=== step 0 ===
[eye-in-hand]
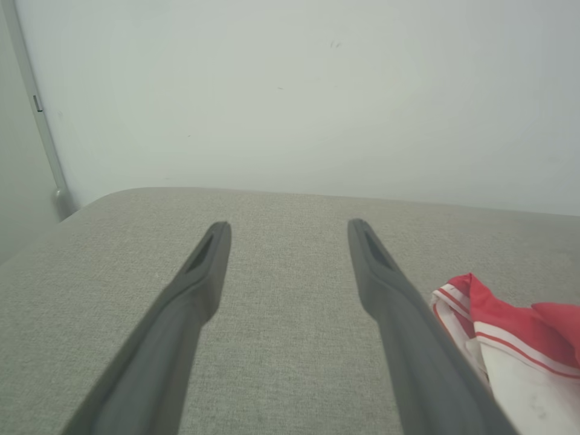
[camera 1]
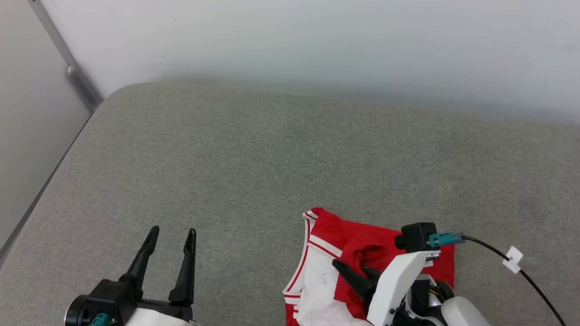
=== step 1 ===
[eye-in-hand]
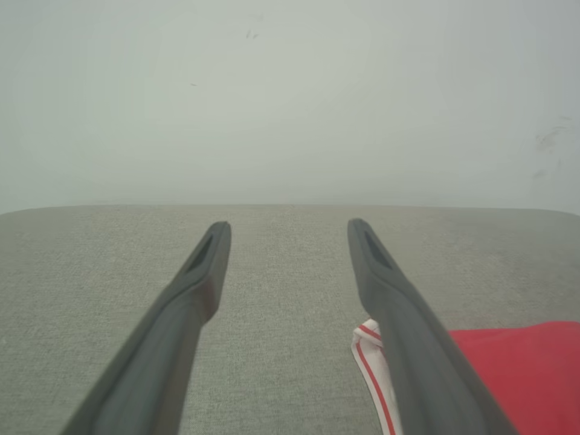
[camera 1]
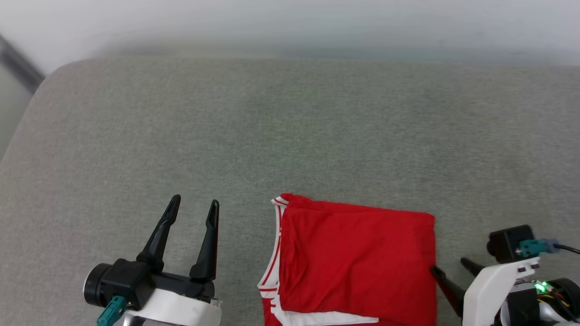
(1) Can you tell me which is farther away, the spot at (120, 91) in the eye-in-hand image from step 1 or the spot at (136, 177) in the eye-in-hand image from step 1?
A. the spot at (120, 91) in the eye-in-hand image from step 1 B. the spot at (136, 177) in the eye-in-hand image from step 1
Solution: B.
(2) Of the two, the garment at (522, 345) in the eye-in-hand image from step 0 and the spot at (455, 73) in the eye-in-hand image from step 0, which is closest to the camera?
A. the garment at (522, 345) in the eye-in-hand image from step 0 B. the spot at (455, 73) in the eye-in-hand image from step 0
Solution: A.
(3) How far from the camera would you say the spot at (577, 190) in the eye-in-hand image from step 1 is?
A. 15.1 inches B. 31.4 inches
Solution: B.
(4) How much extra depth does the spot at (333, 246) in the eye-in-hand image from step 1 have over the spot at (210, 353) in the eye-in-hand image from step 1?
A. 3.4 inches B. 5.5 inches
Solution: B.
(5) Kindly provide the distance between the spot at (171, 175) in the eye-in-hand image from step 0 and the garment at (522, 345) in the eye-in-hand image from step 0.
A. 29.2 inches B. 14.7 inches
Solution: A.
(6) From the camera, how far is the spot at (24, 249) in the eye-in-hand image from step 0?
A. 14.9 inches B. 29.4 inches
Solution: A.
